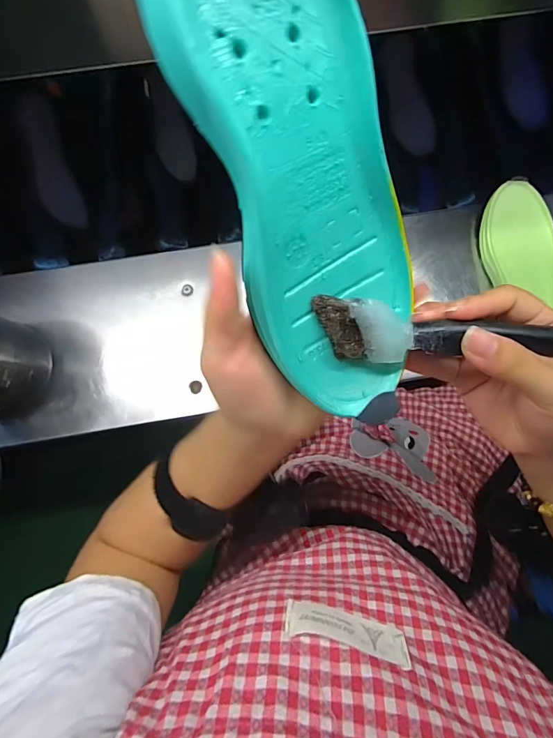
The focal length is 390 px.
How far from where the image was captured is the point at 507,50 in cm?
56.3

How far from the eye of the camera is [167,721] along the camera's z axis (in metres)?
0.196

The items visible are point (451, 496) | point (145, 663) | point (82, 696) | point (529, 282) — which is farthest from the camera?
point (529, 282)

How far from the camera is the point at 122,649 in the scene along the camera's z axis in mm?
227

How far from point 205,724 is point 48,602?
115mm

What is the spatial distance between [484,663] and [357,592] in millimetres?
74

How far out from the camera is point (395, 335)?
7.81 inches

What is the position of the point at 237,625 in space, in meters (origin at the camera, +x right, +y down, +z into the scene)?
(-0.019, 0.137, 0.239)

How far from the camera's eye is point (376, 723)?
193 mm

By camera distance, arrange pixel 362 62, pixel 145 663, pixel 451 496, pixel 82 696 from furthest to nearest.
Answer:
pixel 451 496
pixel 145 663
pixel 82 696
pixel 362 62

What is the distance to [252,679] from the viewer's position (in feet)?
0.669

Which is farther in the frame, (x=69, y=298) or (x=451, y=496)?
(x=69, y=298)

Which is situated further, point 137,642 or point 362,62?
point 137,642

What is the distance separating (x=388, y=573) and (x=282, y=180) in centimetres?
26.1

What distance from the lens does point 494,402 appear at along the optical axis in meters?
0.227

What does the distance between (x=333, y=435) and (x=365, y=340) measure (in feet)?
0.935

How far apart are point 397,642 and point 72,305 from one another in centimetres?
61.6

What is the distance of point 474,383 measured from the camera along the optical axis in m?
0.231

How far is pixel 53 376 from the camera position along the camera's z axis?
56.1 centimetres

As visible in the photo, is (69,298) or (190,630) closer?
(190,630)

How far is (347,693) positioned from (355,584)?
0.234 feet

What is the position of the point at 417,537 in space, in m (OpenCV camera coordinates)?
(0.137, 0.157, 0.387)

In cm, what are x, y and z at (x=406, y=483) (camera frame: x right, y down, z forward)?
(14.0, 11.6, 42.0)
